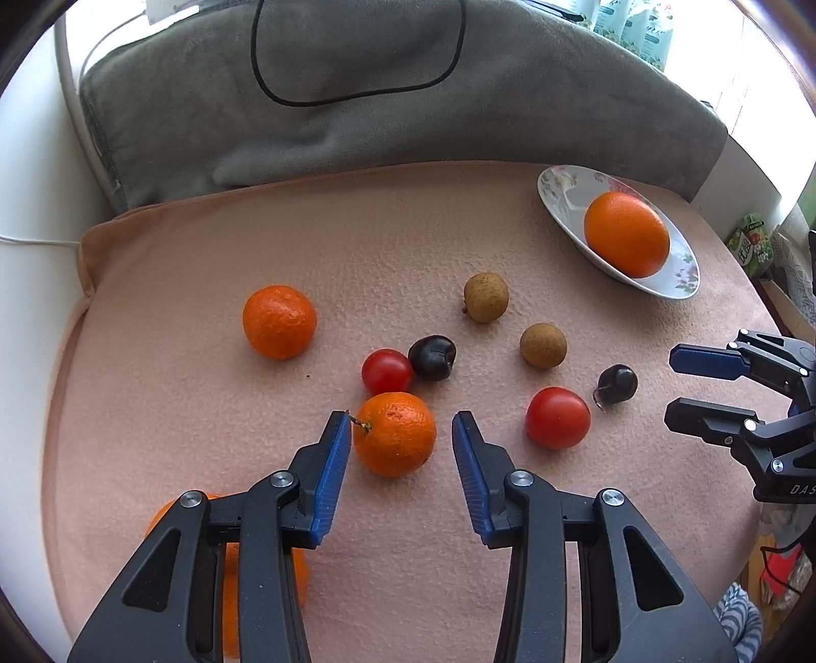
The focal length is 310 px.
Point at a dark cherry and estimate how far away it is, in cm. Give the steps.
Location: (432, 357)
Edges: (413, 368), (456, 348)
Size in pixels = √((456 - 413)² + (368 - 348)²) = 47 px
True size ≈ 2.4 cm
Depth = focal length × true size / size in pixels = 310 × 2.4 / 47 = 15.8 cm
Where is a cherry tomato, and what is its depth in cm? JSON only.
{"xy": [386, 372], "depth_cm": 14.7}
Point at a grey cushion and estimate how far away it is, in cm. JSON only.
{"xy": [408, 128], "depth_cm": 21.4}
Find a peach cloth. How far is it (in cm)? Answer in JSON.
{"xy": [153, 408], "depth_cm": 14.0}
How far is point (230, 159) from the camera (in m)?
0.218
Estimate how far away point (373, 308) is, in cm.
18.6
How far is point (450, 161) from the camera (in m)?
0.258
